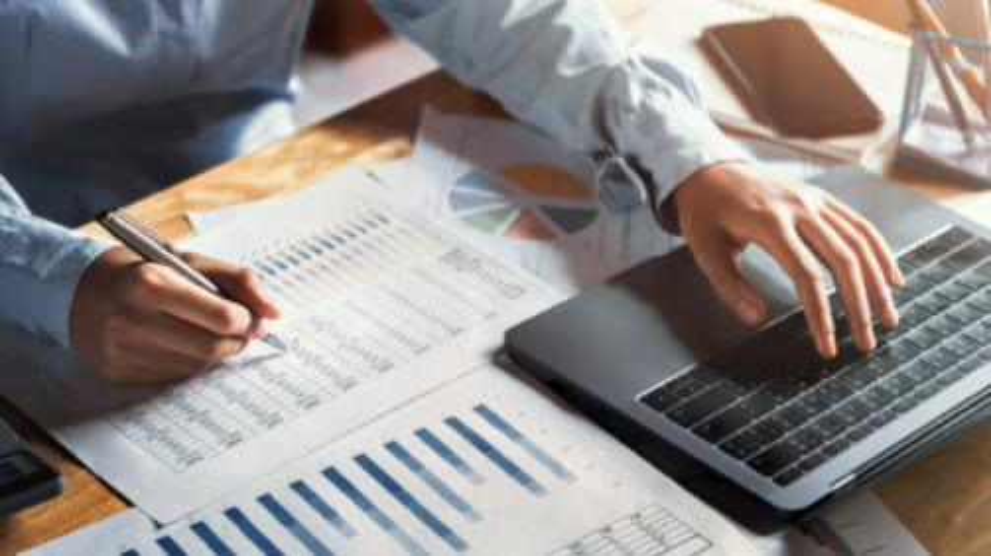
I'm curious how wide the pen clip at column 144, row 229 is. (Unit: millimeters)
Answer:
4
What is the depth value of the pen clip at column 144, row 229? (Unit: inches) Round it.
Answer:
41
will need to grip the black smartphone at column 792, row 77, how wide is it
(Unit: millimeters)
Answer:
65
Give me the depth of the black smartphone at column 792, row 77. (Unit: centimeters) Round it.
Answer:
127
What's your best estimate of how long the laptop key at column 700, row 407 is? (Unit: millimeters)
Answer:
33
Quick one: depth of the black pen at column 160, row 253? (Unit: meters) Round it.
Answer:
1.03
